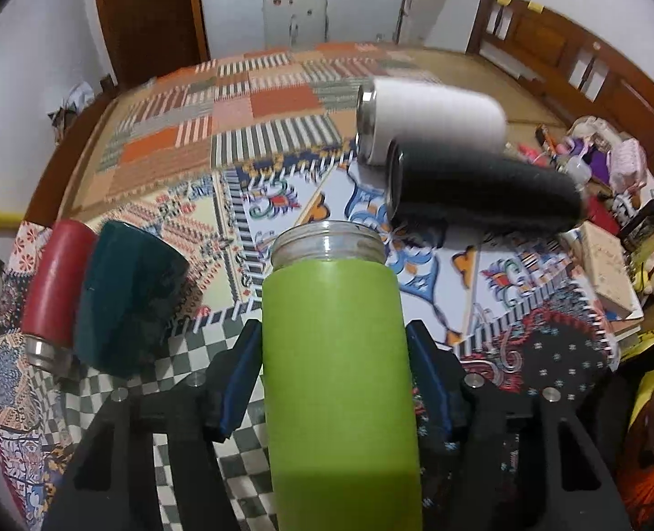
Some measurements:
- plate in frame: No.
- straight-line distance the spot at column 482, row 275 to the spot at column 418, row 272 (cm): 5.6
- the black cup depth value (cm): 17.6
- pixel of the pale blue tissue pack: Not in this picture.
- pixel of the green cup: column 341, row 370
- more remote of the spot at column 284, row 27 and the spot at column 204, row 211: spot at column 284, row 27
